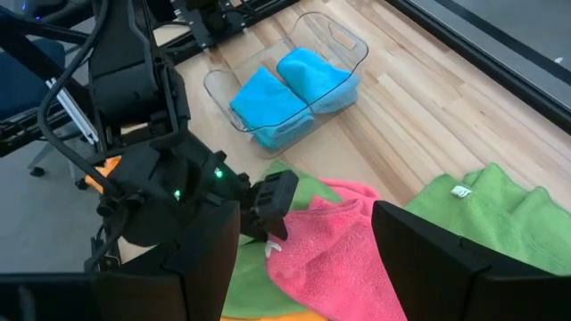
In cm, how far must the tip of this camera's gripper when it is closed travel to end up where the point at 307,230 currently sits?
29.7

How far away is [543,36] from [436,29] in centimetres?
153.8

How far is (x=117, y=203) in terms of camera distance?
0.757ft

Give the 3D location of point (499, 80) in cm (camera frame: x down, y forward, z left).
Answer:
(-14.1, 49.5, -37.5)

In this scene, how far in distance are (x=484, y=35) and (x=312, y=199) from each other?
5.999 feet

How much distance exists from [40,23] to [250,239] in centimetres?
55.3

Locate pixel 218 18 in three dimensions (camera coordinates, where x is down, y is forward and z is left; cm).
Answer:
(-34.1, 68.0, 15.2)

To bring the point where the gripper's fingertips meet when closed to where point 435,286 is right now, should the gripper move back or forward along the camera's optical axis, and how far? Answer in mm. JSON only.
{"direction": "back", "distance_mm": 38}

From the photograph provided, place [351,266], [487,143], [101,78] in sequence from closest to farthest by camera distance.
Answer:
[101,78] < [351,266] < [487,143]

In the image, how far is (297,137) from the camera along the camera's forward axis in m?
0.53

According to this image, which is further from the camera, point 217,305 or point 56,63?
point 56,63

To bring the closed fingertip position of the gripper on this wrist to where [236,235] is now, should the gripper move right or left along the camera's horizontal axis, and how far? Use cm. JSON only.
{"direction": "left", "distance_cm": 2.6}

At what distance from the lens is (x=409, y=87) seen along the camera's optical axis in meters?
0.53

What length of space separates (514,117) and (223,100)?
529mm

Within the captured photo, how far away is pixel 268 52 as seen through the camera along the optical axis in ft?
2.17

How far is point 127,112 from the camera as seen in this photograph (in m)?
0.26

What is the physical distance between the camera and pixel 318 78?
0.52 metres

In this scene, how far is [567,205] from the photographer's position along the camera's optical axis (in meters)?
0.39

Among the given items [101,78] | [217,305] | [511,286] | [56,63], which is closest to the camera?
[511,286]

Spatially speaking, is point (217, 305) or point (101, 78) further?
point (101, 78)

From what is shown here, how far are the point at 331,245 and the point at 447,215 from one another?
0.17 m

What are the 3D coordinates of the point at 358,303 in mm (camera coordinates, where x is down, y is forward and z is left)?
(187, 381, -101)

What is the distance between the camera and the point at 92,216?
156.4 cm

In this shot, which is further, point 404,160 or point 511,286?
point 404,160

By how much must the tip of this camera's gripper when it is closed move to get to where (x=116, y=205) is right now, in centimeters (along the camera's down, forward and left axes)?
(1.7, 12.4, 14.5)

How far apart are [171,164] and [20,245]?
193.5 cm

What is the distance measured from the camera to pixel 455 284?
6.4 cm
